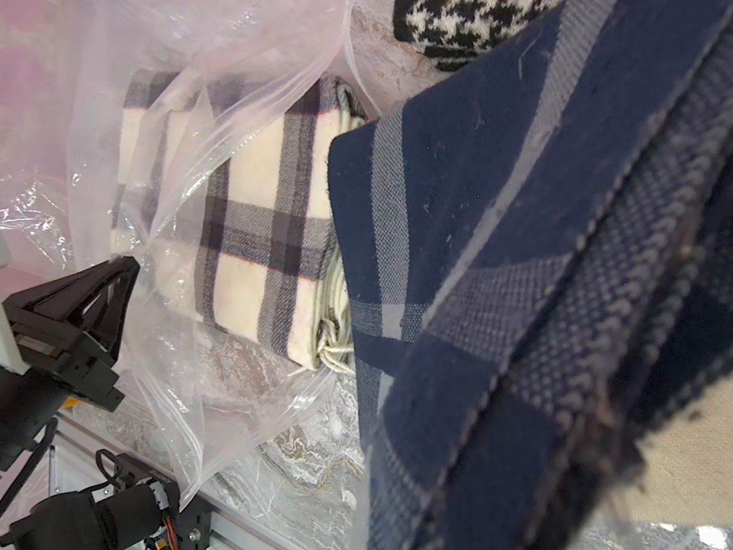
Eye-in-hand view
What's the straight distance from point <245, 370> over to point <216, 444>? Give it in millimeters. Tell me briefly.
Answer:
Roughly 104mm in a straight line.
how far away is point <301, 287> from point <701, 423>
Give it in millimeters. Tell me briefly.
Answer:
It's about 319mm.
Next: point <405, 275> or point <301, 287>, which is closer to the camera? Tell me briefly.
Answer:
Going with point <405, 275>.
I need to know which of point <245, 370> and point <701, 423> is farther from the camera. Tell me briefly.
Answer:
Point <245, 370> is further away.
